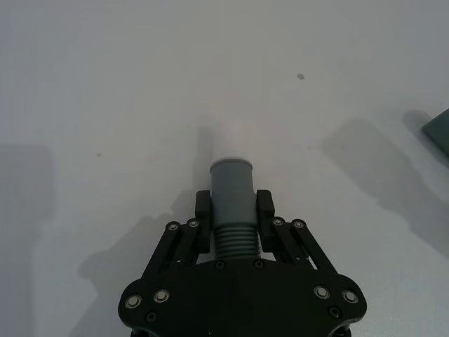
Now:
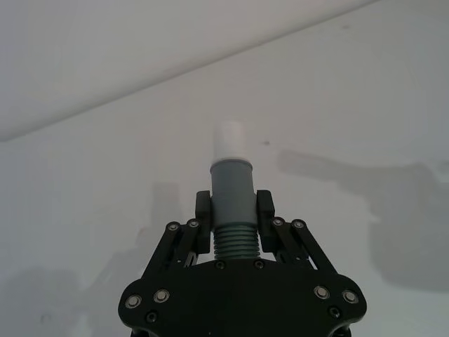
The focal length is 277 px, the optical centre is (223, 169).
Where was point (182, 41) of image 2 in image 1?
out of view
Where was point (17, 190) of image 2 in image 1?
out of view
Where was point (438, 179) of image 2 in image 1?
out of view
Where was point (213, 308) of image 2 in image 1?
on the gripper
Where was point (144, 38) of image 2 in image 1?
out of view
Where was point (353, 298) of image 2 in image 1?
on the gripper
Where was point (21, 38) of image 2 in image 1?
out of view
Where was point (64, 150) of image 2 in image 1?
out of view
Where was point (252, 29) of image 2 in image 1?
out of view
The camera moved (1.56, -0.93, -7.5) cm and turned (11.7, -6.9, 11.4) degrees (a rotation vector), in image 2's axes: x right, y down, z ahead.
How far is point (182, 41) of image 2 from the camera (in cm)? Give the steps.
In image 1: out of view, so can't triangulate
Estimated depth: about 31.5 cm
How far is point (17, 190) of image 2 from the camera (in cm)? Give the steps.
In image 1: out of view, so can't triangulate
Estimated depth: about 23.0 cm
